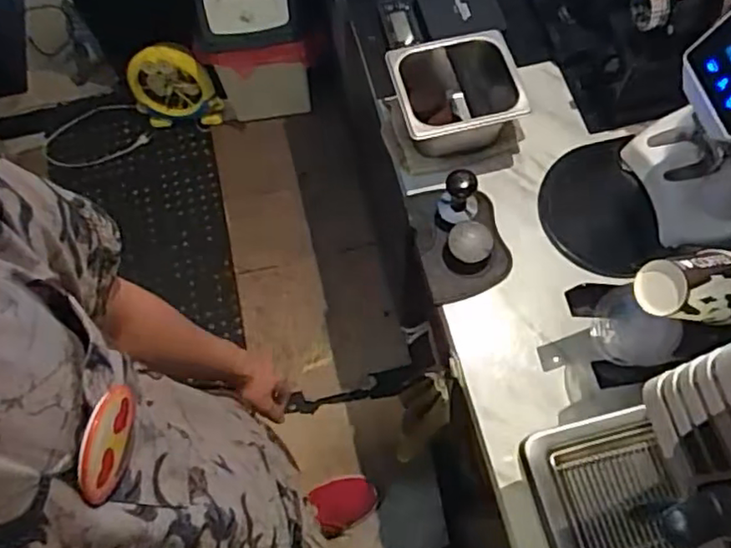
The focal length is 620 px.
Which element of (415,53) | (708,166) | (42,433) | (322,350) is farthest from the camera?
(322,350)

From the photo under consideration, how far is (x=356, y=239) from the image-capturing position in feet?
5.551

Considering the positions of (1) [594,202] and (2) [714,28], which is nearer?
(2) [714,28]

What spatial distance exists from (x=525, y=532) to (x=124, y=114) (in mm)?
1646

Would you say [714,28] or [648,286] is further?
[714,28]

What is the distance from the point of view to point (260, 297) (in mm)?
1657

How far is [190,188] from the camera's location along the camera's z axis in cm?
178.5

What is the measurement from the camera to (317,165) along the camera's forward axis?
175.3 cm

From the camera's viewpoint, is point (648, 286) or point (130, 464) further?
point (648, 286)

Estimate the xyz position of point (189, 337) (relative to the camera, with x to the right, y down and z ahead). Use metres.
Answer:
(-0.183, 0.066, 0.642)

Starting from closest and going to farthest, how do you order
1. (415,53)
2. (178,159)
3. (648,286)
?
(648,286) < (415,53) < (178,159)

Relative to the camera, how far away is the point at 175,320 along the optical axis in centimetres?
61.2

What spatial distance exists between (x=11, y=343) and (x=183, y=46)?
1556mm

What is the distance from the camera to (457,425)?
4.527 feet

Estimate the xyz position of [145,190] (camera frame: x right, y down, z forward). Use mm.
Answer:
(-631, -241, 1771)

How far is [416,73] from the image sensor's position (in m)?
0.913

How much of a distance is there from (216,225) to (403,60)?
98.9 cm

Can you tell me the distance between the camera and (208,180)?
1.799 metres

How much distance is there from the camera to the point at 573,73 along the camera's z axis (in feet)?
3.088

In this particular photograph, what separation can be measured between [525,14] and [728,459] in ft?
2.978

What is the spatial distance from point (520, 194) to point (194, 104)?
120.4 centimetres

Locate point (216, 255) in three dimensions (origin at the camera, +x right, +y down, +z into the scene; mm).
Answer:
(-412, -52, 1711)

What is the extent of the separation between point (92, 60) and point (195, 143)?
44.9 centimetres
